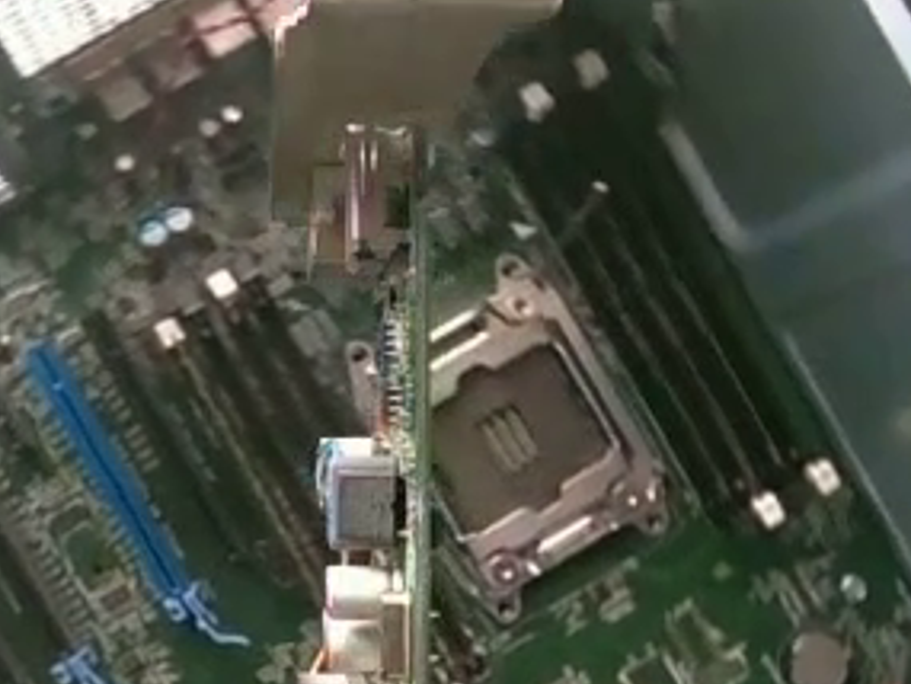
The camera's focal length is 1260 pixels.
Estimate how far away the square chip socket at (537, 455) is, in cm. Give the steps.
True size ≈ 8.4 cm
Edge pixels: (467, 314), (584, 548)
Size in pixels = sqrt((584 - 467)^2 + (548 - 314)^2) = 262 px
Distance = focal length * true size / size in pixels = 1260 * 8.4 / 262 = 40.4 cm
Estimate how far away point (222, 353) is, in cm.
39.9
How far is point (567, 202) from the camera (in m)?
0.40
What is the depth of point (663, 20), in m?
0.36
